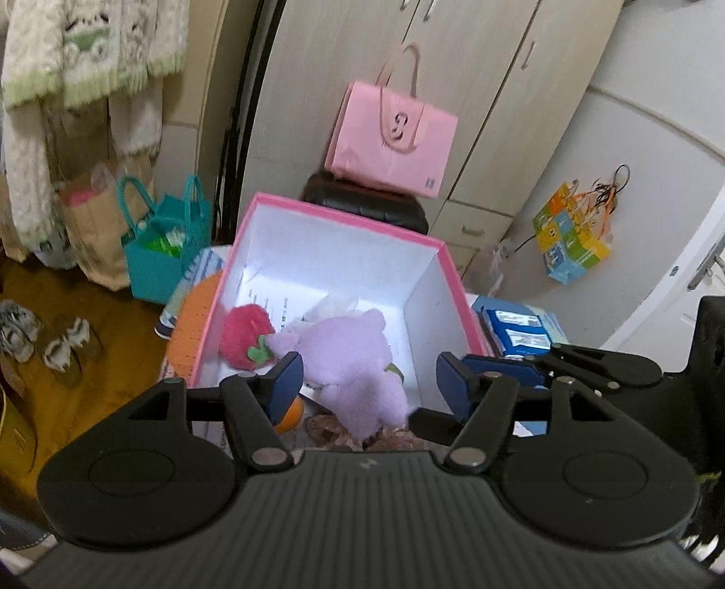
Which lies at a shorter distance from the camera: point 392,54 or point 100,300? point 392,54
Give me the depth of the pink box at 344,218. I need it in cm. 33.3
Is it point 462,258 or the purple plush at 348,358 that's farther from the camera? point 462,258
Point 480,27 — depth in cm? 74.2
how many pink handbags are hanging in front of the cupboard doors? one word One
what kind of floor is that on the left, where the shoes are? It's a shiny brown floor that looks like wood.
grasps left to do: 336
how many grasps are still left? There are 336 grasps left to do.
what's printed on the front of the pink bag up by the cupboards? a simple face-like marking
